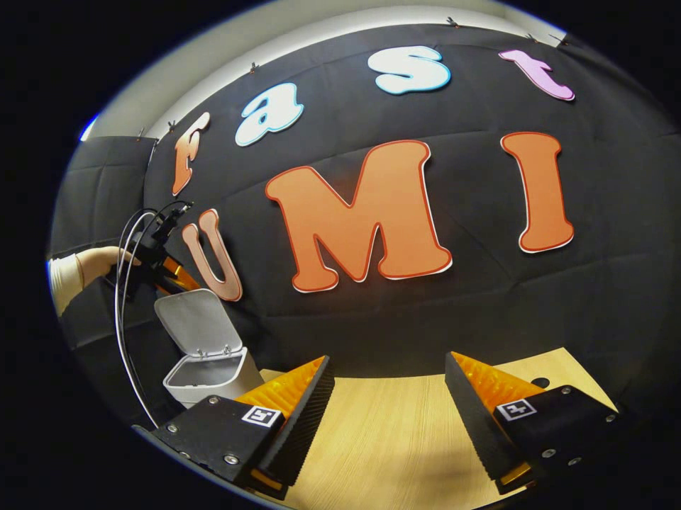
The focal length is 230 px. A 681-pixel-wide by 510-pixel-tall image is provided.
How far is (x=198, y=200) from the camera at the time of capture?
0.618 metres

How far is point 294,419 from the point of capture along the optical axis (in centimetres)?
7.3

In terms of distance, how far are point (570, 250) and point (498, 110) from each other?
1.323ft

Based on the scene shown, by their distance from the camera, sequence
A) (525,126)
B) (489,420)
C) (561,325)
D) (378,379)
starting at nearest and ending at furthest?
(489,420) < (525,126) < (561,325) < (378,379)

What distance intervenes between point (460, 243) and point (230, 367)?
0.610 meters

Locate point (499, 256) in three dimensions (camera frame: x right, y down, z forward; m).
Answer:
(0.326, 0.001, 0.389)

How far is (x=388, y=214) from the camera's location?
43.4 cm

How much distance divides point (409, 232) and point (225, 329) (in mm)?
468

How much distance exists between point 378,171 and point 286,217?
0.765 ft

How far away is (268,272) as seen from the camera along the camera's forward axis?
0.577 m

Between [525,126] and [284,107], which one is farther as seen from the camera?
[284,107]

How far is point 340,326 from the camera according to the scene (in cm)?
55.1

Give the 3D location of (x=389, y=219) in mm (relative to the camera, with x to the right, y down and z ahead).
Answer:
(94, -79, 436)

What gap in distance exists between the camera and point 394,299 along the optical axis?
486 mm

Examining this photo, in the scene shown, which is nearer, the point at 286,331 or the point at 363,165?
the point at 363,165

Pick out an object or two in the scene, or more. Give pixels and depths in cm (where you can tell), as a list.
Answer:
- white bin (212, 377): 43.1 cm
- wooden table (380, 440)

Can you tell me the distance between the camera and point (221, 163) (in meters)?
0.564

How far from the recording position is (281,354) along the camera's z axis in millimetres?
659
